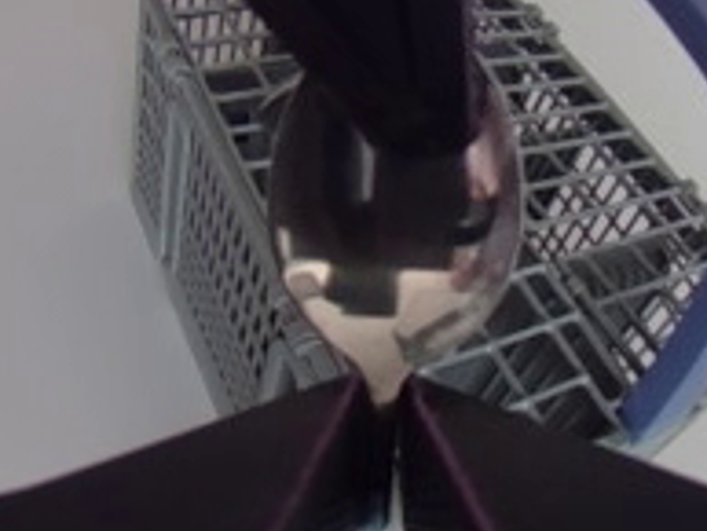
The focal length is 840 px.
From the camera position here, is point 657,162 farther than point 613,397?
Yes

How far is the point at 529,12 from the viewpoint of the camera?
317 millimetres

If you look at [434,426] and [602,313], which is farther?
[602,313]

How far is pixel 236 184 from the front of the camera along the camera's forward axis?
0.239 meters

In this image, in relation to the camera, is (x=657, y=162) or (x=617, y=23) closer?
(x=657, y=162)

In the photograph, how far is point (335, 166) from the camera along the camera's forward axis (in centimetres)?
10.5

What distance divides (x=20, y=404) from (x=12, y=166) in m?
0.123

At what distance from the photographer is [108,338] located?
1.053 ft

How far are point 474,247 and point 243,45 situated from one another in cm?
19.4

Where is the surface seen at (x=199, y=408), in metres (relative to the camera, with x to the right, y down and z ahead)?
(-0.058, 0.055, 0.311)

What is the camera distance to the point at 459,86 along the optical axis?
0.314 feet

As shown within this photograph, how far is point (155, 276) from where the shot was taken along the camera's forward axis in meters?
0.345

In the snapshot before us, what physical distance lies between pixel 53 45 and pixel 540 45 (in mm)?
261

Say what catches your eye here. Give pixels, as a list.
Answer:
- basket [247,217]

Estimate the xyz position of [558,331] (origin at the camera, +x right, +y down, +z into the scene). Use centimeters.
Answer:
(5.4, 1.8, 21.7)

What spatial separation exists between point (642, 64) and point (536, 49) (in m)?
0.277

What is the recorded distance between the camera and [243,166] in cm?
23.6

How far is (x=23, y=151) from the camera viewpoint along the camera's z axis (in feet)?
1.206
